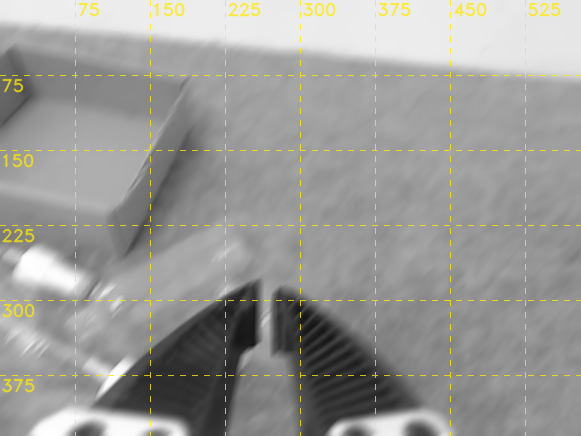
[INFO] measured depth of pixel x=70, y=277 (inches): 10.4
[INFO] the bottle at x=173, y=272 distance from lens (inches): 11.5
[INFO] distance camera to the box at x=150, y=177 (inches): 12.0
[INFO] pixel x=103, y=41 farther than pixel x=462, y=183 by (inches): 2.9
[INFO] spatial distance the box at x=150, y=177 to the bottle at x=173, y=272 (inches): 2.9
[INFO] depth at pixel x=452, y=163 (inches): 16.2
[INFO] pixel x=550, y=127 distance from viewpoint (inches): 18.7
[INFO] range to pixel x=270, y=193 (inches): 13.9
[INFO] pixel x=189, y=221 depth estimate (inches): 12.7
